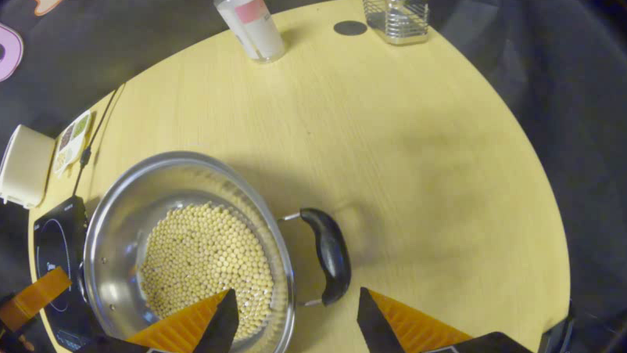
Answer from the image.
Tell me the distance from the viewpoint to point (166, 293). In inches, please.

9.5 in

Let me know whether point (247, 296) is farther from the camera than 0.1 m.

yes

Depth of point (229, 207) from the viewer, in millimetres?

262 mm

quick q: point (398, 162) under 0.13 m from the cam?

no

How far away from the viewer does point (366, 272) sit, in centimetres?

22.1 cm

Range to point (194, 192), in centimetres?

26.2 cm

